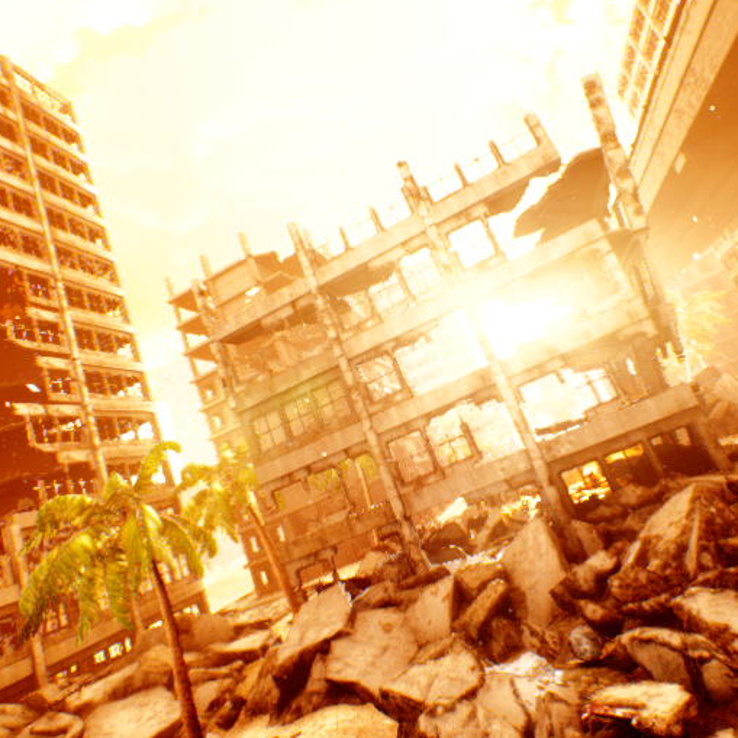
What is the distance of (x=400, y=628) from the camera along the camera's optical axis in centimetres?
1344

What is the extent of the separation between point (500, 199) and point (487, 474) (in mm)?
10019

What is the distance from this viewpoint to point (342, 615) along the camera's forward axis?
14208 millimetres

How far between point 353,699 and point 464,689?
5.55m

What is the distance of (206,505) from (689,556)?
84.7ft

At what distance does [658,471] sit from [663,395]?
2336 millimetres

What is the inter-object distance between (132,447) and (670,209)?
43.9 metres

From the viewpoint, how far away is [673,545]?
9.26 meters

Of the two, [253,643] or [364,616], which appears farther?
[253,643]

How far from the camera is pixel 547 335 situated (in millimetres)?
15144

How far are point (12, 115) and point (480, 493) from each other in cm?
3903

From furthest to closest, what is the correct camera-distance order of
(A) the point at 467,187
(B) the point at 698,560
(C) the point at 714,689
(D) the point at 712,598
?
(A) the point at 467,187, (B) the point at 698,560, (D) the point at 712,598, (C) the point at 714,689

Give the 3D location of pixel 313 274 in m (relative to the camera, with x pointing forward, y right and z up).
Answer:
(18.34, -2.08, 3.72)

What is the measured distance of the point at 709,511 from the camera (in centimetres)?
900

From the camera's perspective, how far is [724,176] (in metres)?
32.5

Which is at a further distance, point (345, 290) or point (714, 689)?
point (345, 290)

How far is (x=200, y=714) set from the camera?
16.1 m

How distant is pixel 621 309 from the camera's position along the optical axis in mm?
14339

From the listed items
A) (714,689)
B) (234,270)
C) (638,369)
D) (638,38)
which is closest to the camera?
(714,689)

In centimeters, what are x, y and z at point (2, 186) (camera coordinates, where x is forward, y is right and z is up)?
(2962, -2223, 1118)

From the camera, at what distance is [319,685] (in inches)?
500

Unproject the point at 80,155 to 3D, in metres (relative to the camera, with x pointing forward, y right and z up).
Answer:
(37.19, -22.16, 16.55)

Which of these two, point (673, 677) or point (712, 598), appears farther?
point (712, 598)
